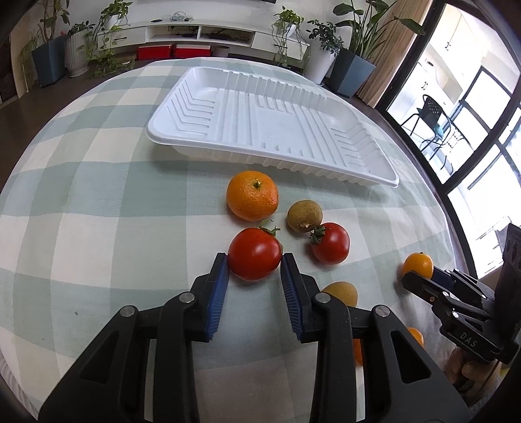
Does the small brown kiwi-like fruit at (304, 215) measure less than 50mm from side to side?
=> Yes.
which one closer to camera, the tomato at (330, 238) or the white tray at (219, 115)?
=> The closer one is the tomato.
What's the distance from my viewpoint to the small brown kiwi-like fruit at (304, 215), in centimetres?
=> 15.5cm, roughly.
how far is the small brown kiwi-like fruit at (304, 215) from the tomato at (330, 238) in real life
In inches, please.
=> Looks like 1.1in.
